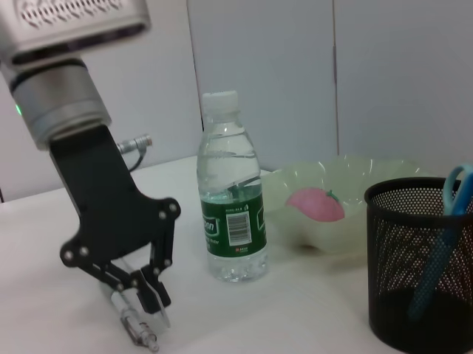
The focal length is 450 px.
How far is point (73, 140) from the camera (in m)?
0.303
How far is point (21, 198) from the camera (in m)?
0.799
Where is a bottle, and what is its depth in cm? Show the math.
Location: (229, 171)
Edge pixels: (222, 92), (238, 281)
Apparent span = √((238 − 222)² + (281 − 92)²) = 190 px
Physical span ≈ 17.9 cm
Depth = focal length × physical span / apparent span = 450 × 17.9 / 190 = 42.4 cm
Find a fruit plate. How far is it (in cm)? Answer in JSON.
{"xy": [349, 175], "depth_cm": 58.5}
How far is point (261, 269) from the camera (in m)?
0.433
